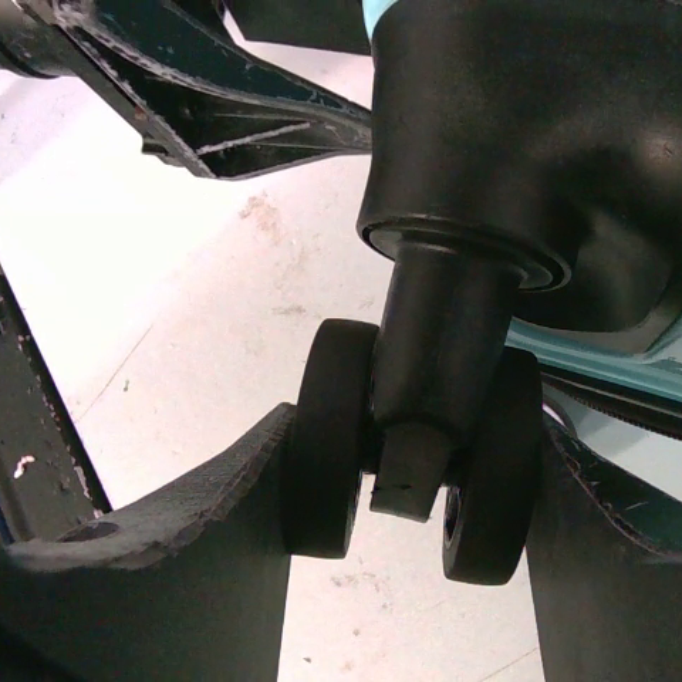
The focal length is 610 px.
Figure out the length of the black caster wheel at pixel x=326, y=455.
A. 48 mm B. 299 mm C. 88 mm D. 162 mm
A

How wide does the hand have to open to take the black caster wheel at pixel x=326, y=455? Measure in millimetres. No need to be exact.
15 mm.

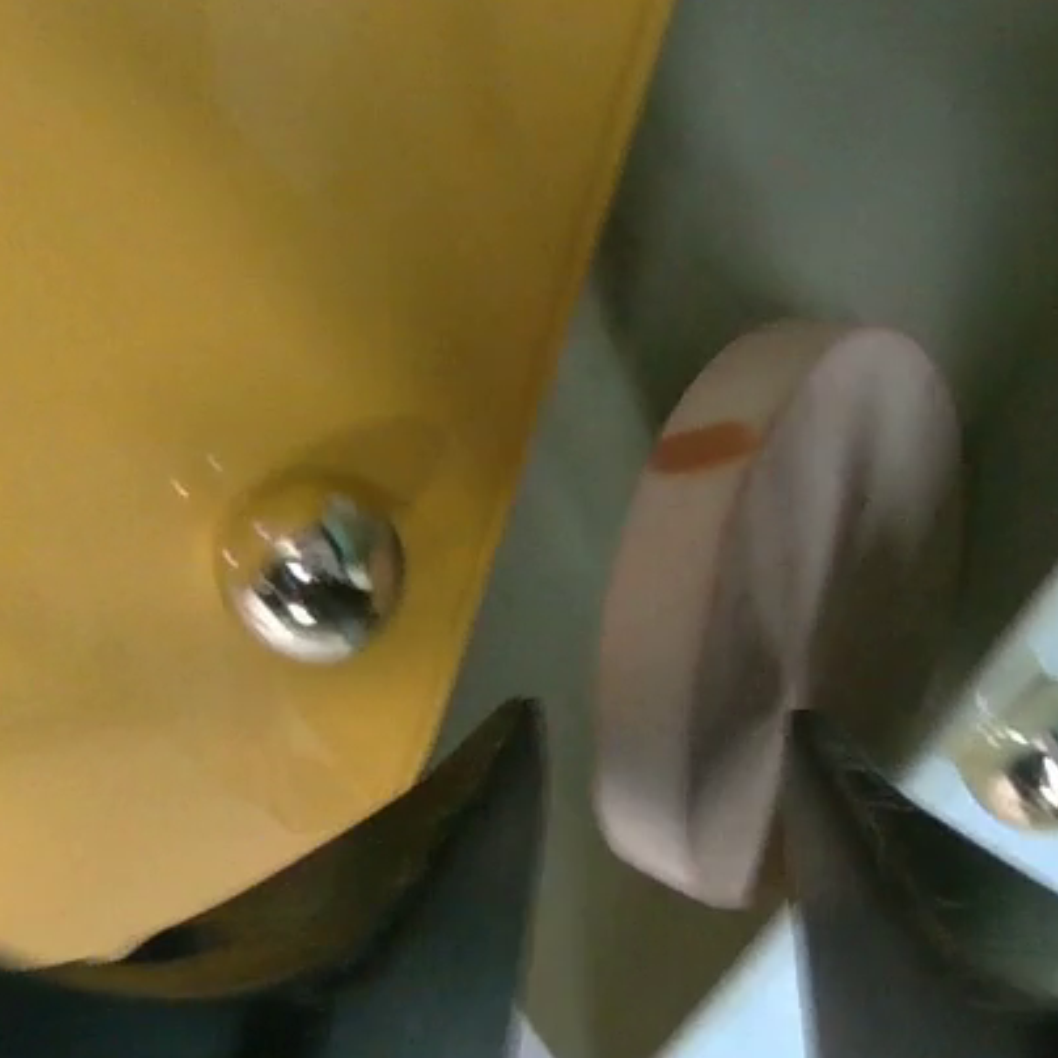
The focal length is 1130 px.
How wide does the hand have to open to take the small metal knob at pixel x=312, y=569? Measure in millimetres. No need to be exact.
21 mm.

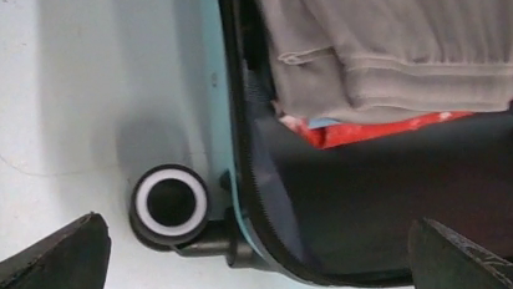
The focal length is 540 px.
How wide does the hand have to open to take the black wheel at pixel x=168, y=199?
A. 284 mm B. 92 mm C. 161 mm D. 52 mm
D

